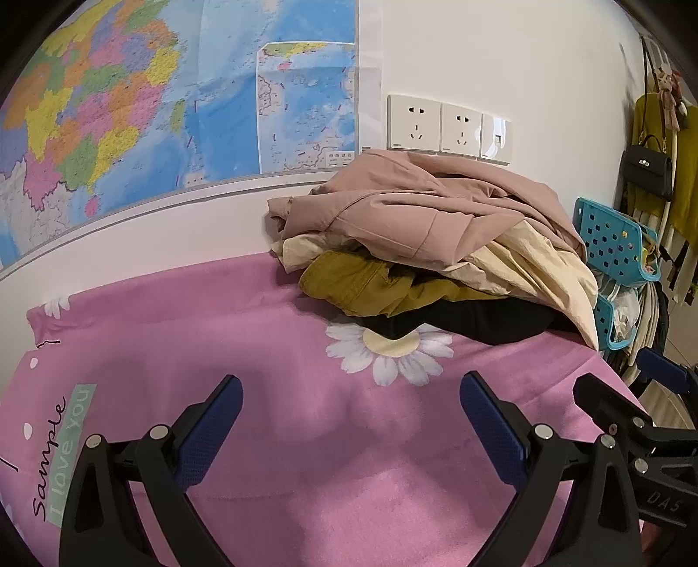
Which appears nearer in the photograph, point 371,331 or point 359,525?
point 359,525

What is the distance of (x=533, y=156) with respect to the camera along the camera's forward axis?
0.397 m

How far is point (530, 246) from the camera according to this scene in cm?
24.8

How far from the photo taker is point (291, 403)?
22.9 cm

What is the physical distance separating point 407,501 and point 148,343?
0.361 meters

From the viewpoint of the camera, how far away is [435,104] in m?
0.321

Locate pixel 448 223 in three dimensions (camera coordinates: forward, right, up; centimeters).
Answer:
(25.6, 10.2, 7.7)

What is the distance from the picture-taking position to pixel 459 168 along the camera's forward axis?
0.335 meters

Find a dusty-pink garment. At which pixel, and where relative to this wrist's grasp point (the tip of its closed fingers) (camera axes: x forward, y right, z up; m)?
(414, 210), offset (0.125, 0.065, 0.125)

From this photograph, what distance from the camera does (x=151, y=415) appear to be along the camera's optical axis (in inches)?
8.05

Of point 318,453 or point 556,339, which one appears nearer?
point 318,453

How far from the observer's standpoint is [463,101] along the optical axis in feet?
1.060

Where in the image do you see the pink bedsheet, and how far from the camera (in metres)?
[218, 332], 0.304 metres

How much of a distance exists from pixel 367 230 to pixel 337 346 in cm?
12.4

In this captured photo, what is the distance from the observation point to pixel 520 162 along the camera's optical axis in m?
0.399

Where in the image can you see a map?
(131, 109)

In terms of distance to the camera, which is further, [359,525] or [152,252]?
[152,252]

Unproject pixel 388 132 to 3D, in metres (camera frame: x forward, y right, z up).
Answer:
(0.333, 0.056, 0.242)

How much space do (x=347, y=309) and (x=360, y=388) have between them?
92 mm

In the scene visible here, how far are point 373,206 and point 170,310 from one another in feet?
1.080
